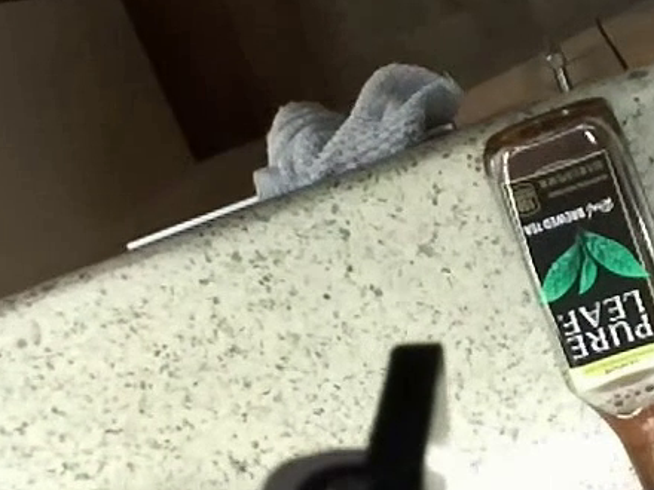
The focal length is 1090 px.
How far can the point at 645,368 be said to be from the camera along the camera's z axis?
47.7 centimetres

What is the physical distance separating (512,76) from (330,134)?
0.354 meters

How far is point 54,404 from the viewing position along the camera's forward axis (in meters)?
0.608

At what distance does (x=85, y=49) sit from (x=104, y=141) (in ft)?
0.348

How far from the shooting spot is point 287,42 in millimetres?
1376

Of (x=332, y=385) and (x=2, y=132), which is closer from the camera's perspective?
(x=332, y=385)

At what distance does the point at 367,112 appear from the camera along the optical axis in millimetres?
632

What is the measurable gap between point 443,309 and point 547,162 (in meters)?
0.121

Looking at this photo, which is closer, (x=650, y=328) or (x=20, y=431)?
(x=650, y=328)

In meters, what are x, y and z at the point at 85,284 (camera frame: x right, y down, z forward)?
(-0.119, 0.021, 0.588)

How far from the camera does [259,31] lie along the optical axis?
1377mm

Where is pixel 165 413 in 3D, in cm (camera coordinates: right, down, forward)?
(-8.2, 8.9, 59.8)

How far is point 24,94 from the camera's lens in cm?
104.2

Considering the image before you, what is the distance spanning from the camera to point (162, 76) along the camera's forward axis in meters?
1.409

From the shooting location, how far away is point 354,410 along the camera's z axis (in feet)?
1.898

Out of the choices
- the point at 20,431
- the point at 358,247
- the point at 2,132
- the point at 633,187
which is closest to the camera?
the point at 633,187

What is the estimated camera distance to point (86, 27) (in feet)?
4.028

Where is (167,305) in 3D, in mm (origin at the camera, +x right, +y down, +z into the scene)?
(-79, 31, 581)

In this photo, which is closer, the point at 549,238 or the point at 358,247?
the point at 549,238

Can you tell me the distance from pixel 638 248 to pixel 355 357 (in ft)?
0.560

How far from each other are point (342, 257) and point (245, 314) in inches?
2.32

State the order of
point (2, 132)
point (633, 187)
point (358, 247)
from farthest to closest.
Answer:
point (2, 132) → point (358, 247) → point (633, 187)

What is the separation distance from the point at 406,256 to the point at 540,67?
45.6cm
